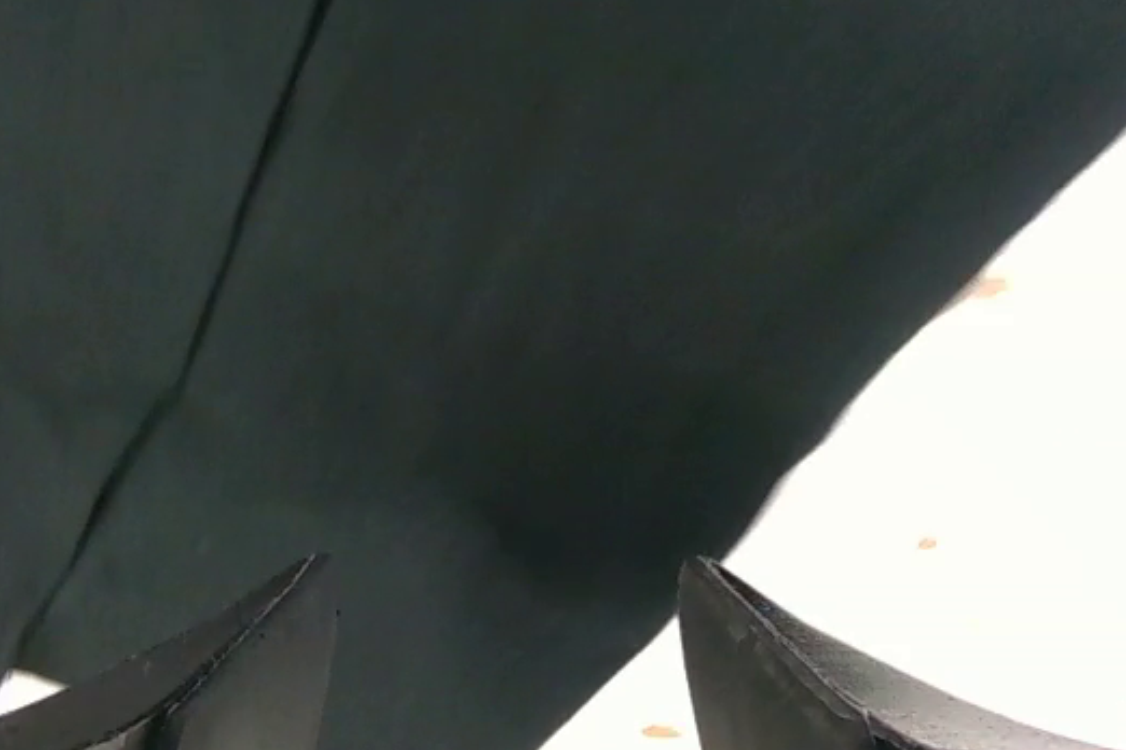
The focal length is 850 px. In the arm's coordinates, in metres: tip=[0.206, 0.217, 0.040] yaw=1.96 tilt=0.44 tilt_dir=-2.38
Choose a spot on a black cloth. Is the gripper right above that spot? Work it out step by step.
Black cloth: at (456, 270)
Where the gripper would land: (532, 495)
Offset right in the image ≈ -0.014 m
Offset up in the image ≈ 0.047 m
Image right, in the arm's axes = (cos(yaw), sin(yaw)) = (cos(1.96), sin(1.96)) = (-0.379, 0.925)
Image up, in the arm's axes = (-sin(yaw), cos(yaw)) = (-0.925, -0.379)
Move = offset right * image right + offset up * image up = -0.014 * (-0.379, 0.925) + 0.047 * (-0.925, -0.379) = (-0.038, -0.031) m
Goal = tip + move = (0.206, 0.217) + (-0.038, -0.031) = (0.168, 0.186) m
Distance to move = sqrt((-0.038)^2 + (-0.031)^2) = 0.049 m
Lined up (within 0.02 m)? 0.049 >= 0.02, so no
